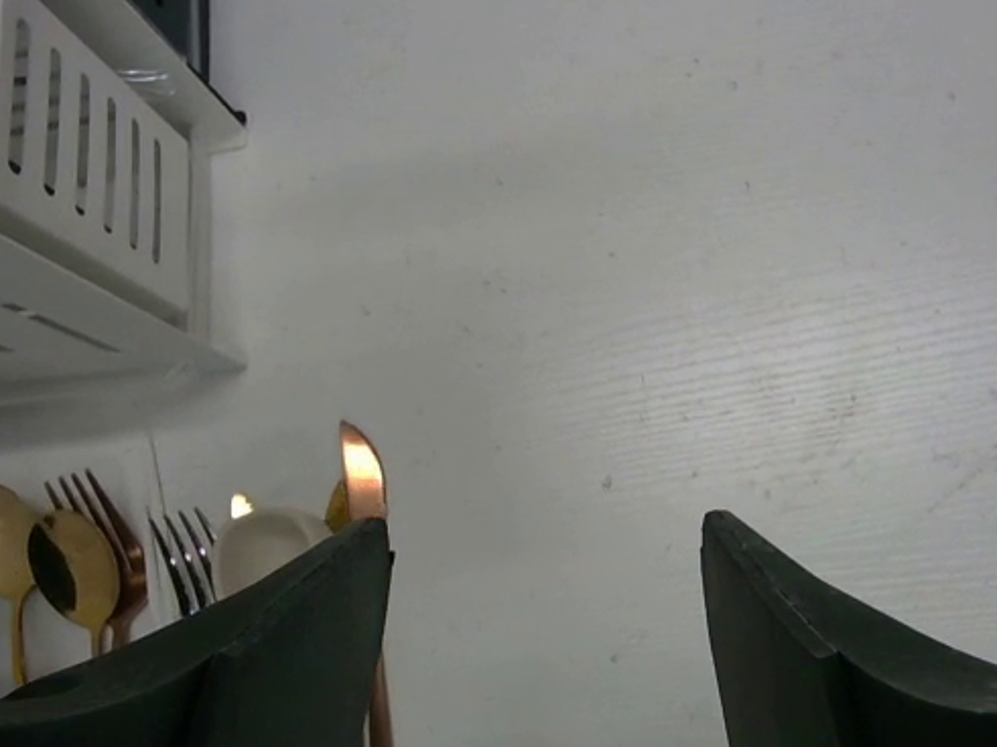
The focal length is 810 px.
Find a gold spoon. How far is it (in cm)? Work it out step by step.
Pixel: (70, 553)
Opposite edges: (40, 519), (110, 614)
Span in pixels = sqrt((110 - 40)^2 + (614 - 519)^2) = 118 px
Physical span ≈ 4.5 cm
Distance = focal length * physical span / span in pixels = 810 * 4.5 / 118 = 30.9 cm
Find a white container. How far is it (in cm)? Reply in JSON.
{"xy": [65, 258], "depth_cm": 24.7}
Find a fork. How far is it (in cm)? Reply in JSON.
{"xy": [133, 575], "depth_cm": 31.7}
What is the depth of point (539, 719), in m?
0.290
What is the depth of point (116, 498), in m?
0.324
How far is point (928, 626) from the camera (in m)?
0.280
